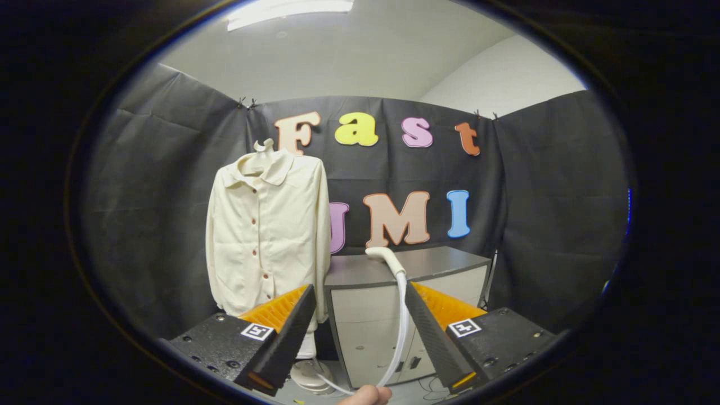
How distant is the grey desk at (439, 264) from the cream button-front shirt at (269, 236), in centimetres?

approximately 52.3 cm

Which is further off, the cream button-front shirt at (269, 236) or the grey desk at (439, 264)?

the grey desk

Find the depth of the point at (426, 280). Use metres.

approximately 0.437 m

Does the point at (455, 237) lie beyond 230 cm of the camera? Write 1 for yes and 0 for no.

0

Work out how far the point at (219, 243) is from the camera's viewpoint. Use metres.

approximately 0.416 m

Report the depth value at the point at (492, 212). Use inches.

approximately 34.9 in

